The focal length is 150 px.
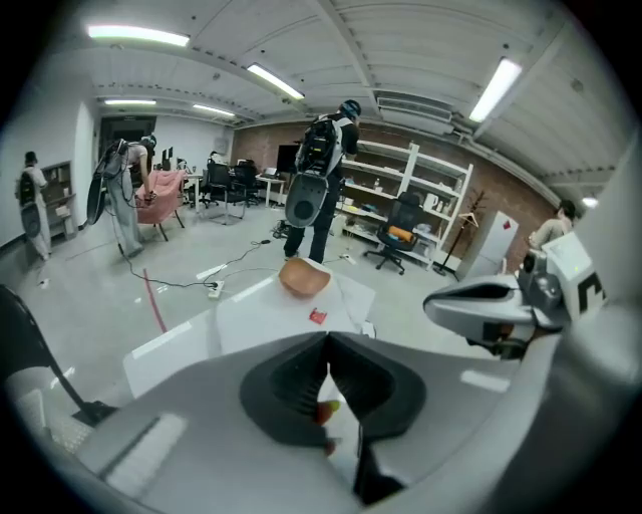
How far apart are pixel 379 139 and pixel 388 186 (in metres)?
1.102

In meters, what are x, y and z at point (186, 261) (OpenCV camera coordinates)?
(-1.430, 0.048, 1.215)

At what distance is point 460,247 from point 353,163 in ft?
9.132

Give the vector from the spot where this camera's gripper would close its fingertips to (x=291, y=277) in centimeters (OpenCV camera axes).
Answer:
(-17.5, 4.7, 60.0)

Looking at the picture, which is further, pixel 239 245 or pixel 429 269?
pixel 429 269

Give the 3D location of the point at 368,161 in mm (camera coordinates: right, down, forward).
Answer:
(917, -2079, 2898)

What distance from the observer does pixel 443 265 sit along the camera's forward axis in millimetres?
2547

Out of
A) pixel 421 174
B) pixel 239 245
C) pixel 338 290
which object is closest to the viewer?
pixel 338 290

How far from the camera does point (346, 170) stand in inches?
123.48

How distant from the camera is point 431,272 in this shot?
8.091 ft

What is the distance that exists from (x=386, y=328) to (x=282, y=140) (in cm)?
518.0

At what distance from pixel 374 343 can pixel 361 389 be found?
0.091 feet

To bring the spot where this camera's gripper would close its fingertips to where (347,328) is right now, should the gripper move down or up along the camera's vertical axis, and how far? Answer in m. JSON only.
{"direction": "down", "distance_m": 0.235}

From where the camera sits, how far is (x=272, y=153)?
4.030 meters

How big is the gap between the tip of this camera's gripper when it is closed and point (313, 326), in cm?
48.2

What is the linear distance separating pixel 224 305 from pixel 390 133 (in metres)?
3.918

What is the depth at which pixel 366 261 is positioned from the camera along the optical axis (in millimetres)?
2203

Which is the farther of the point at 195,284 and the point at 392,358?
the point at 195,284

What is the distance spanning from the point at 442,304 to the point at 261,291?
0.654 metres

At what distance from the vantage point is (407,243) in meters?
2.037

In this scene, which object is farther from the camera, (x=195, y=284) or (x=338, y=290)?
(x=195, y=284)

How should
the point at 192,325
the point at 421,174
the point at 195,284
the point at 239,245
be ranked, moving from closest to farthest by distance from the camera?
the point at 192,325, the point at 195,284, the point at 239,245, the point at 421,174

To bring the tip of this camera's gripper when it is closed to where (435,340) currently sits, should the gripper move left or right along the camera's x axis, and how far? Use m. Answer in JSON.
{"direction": "right", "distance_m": 0.998}

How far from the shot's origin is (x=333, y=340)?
0.095 metres

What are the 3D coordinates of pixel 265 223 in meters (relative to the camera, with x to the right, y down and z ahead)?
(-1.120, -0.615, 2.631)

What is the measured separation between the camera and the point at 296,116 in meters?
3.283

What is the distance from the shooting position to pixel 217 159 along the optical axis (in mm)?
2513
